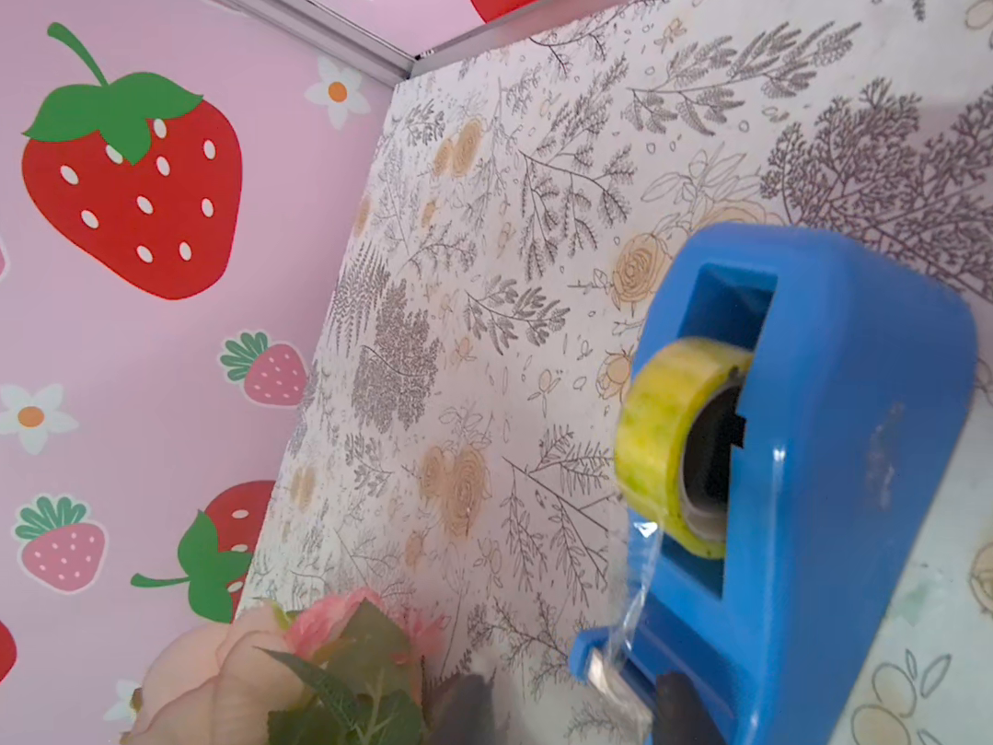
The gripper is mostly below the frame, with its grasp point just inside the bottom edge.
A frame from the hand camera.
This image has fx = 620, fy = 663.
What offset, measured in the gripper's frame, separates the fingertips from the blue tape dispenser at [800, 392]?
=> Right by 42 millimetres / up by 31 millimetres / forward by 39 millimetres.
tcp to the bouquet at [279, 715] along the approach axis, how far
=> 96 millimetres.
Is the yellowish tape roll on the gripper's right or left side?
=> Right.
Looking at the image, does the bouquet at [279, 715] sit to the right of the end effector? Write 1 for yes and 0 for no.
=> 0
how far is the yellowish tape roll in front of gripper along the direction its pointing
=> 39 millimetres.
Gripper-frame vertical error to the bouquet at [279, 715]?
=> Down by 136 millimetres.
